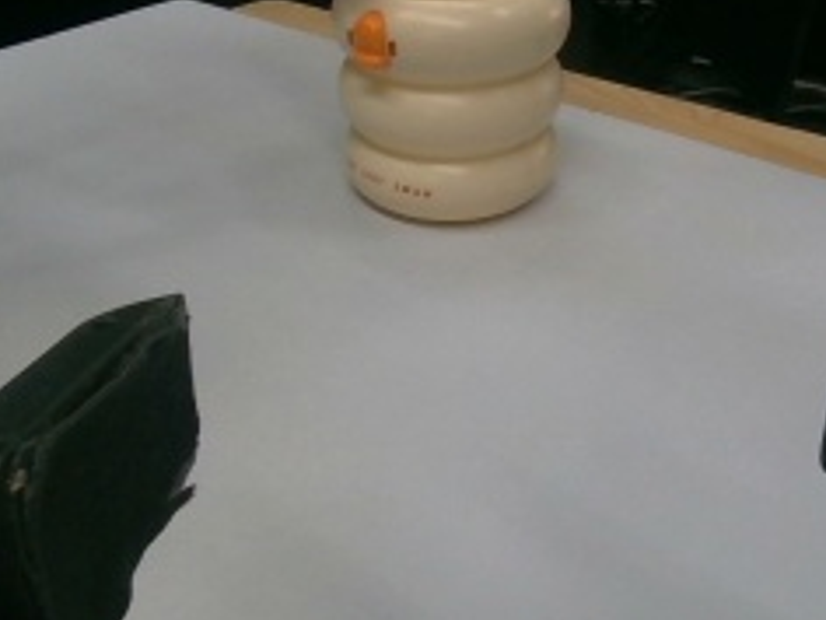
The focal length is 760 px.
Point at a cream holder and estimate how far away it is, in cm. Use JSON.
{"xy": [453, 19], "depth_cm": 29.0}
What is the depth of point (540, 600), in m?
0.197
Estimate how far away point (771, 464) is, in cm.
23.2
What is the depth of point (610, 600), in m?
0.196
